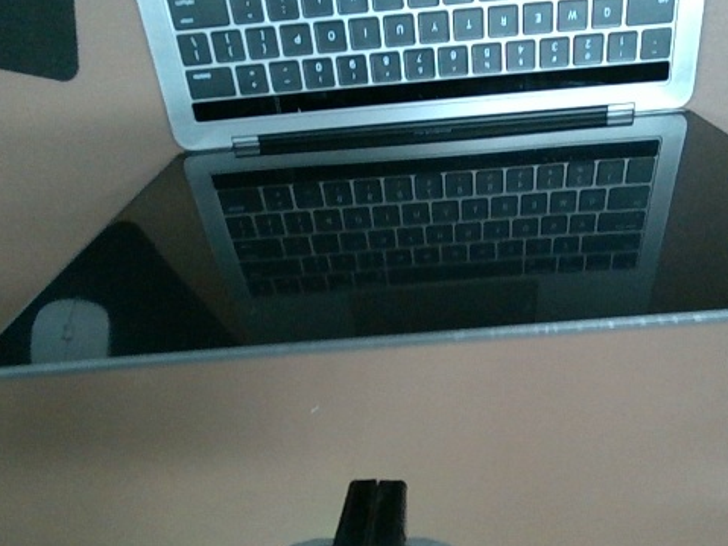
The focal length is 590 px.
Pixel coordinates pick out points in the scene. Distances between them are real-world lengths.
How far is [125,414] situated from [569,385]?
0.333 metres

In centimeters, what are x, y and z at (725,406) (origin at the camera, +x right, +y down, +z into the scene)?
(27.6, 10.2, 42.3)

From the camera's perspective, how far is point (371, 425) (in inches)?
17.60

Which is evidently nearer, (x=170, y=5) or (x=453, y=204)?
(x=453, y=204)

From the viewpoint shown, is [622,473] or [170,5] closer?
[170,5]

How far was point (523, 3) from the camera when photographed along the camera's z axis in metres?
0.313

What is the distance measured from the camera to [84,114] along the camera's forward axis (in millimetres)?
360

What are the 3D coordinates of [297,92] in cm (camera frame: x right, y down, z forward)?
(-3.7, -10.2, 34.1)

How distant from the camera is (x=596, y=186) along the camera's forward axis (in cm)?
25.8

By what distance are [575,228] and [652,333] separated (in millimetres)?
224

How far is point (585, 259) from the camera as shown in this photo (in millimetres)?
201

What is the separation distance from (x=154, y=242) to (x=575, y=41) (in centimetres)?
24.2

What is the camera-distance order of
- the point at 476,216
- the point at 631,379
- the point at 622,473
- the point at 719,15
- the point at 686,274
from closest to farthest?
the point at 686,274
the point at 476,216
the point at 719,15
the point at 631,379
the point at 622,473

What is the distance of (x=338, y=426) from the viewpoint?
17.67 inches

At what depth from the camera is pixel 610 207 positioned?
237 millimetres

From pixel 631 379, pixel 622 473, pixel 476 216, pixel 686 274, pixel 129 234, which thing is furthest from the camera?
pixel 622 473

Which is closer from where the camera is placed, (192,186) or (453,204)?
(453,204)

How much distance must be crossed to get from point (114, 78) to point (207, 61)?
0.057 m

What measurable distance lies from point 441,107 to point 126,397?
1.014 ft

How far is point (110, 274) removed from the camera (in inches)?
9.35

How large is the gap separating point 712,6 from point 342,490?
1.377 feet

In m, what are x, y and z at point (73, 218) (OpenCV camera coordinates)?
(-0.183, -0.034, 0.389)

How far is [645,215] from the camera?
0.225m
